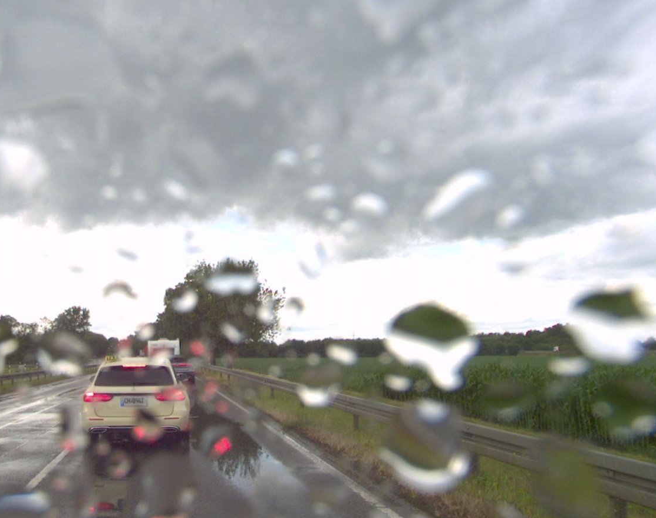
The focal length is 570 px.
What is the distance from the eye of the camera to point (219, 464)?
24.5 ft

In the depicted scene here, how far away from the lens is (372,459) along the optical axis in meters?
7.82

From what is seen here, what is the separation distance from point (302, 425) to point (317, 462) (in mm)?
3487

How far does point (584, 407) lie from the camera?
55.5 feet

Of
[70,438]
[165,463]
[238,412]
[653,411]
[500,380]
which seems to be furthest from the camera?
[500,380]

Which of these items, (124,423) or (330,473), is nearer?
(330,473)

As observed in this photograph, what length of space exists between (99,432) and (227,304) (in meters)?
43.5

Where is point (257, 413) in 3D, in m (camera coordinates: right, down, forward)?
(-1.71, 3.68, 13.65)

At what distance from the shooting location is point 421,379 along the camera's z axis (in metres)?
26.3

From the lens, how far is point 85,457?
24.7ft

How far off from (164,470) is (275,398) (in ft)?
32.3

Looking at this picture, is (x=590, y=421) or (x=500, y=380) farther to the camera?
(x=500, y=380)

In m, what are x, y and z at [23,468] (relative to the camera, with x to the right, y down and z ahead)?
(-3.97, 2.68, 6.55)

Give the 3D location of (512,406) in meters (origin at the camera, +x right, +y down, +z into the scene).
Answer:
(5.40, 4.60, 19.60)

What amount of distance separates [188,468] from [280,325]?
4963cm

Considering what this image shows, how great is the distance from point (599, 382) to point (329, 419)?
29.5 ft

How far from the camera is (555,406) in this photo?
18065mm

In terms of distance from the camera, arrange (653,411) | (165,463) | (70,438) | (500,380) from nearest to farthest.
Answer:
(165,463), (70,438), (653,411), (500,380)

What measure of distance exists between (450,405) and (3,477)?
19975mm

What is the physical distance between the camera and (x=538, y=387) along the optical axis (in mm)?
18690

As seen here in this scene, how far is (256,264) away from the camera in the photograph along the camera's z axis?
57334 millimetres

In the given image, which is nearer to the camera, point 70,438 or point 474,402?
point 70,438

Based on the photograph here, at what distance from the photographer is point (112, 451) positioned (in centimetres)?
802
